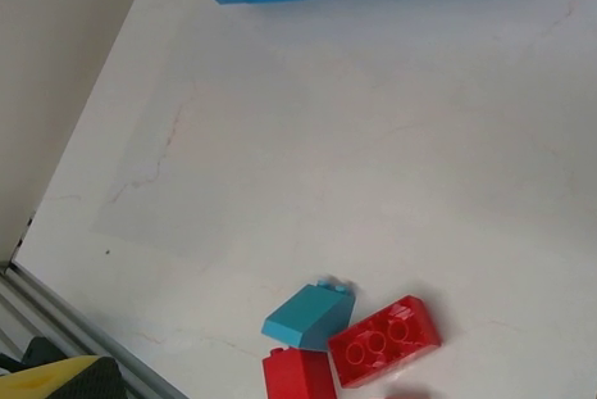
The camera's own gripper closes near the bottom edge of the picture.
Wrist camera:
fingertip distance (the smaller red brick at (300, 390))	23.4 cm
